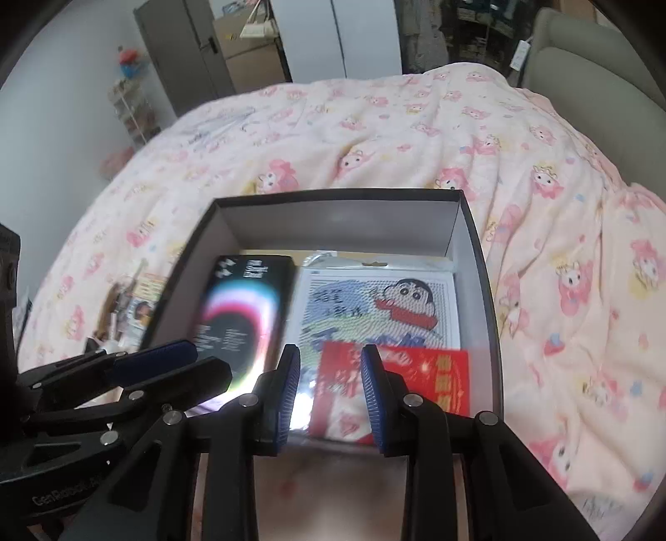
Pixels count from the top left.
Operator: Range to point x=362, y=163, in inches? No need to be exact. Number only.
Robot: 15
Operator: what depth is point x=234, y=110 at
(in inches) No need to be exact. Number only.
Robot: 32
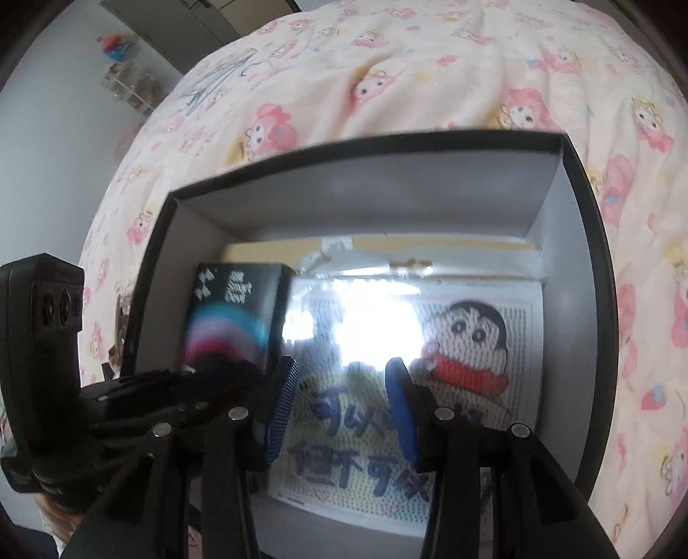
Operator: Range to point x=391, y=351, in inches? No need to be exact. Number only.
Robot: 6
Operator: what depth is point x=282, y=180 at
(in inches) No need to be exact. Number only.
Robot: 6
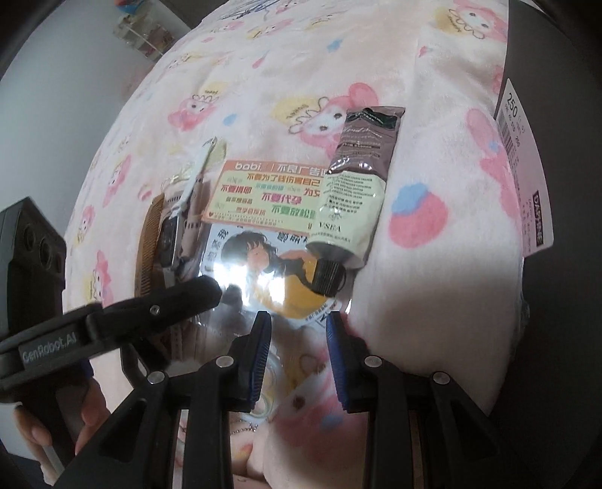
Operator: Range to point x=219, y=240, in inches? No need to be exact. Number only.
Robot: 6
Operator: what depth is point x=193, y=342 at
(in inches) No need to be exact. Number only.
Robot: 6
